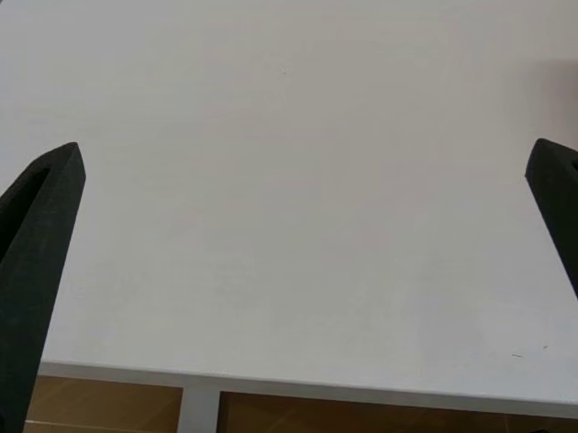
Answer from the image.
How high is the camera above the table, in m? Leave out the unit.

0.267

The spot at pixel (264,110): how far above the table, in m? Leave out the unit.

0.000

